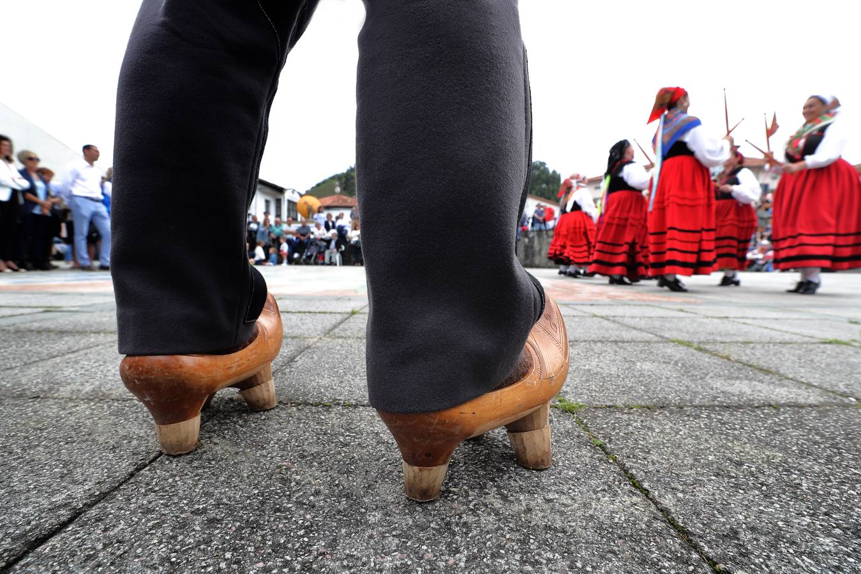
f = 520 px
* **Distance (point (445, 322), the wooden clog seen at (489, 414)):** 4.3 inches
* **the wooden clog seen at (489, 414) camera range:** 21.3 inches
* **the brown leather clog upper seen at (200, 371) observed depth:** 23.4 inches
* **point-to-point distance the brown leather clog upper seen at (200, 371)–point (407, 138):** 13.9 inches
